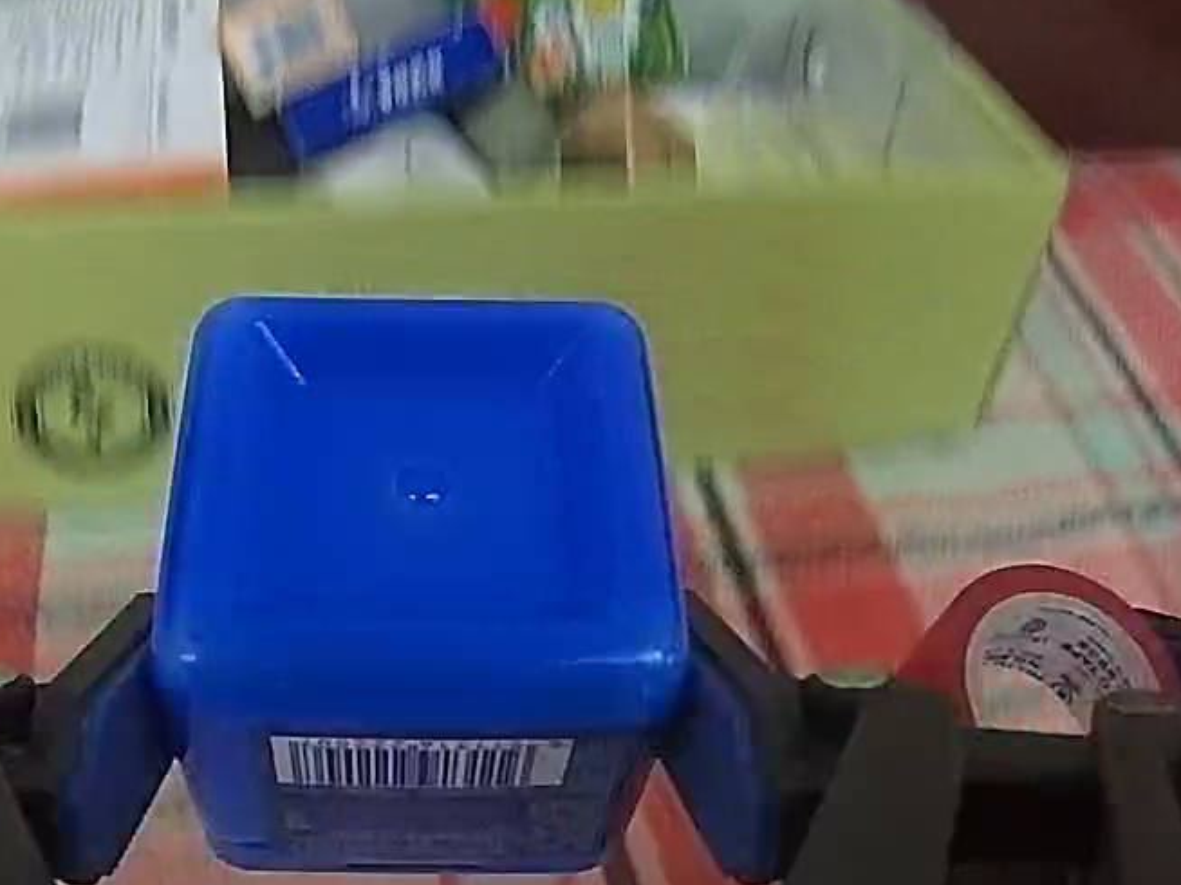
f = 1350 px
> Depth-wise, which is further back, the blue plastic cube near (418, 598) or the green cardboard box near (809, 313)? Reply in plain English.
Comparing the green cardboard box near (809, 313) and the blue plastic cube near (418, 598), the more distant object is the green cardboard box.
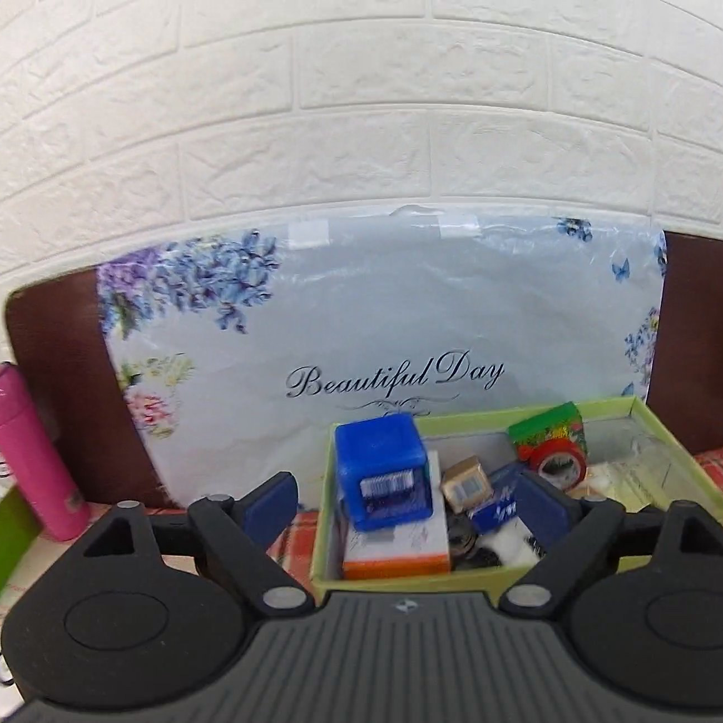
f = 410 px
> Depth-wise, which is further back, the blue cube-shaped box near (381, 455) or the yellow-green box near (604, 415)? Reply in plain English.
Comparing the yellow-green box near (604, 415) and the blue cube-shaped box near (381, 455), the more distant object is the yellow-green box.
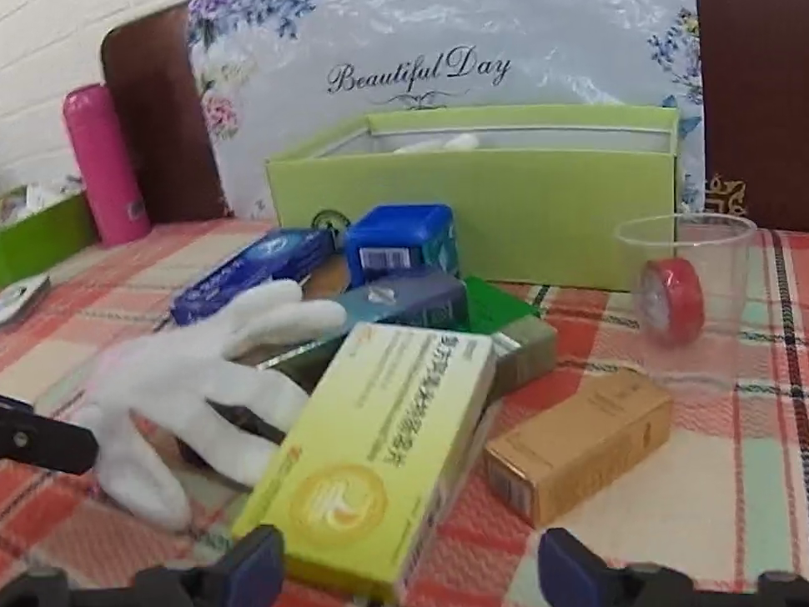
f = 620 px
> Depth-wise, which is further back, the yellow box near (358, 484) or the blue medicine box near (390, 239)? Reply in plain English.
Comparing the blue medicine box near (390, 239) and the yellow box near (358, 484), the more distant object is the blue medicine box.
